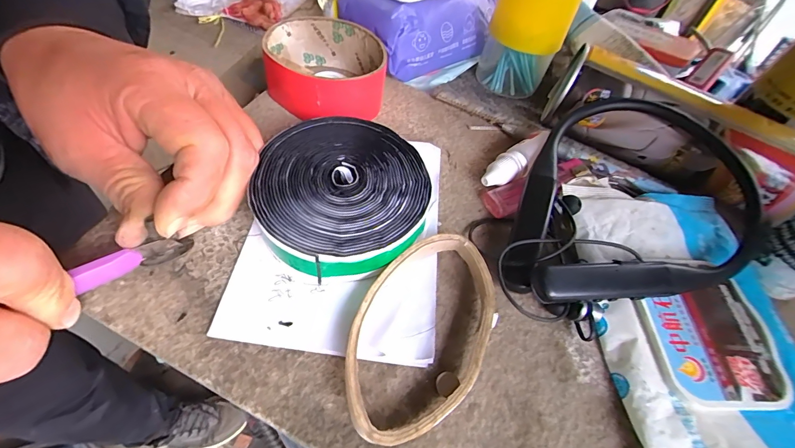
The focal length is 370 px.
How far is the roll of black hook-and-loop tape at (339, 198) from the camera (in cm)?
20.7
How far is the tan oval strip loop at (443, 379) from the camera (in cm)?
18.0
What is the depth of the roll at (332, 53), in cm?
26.8
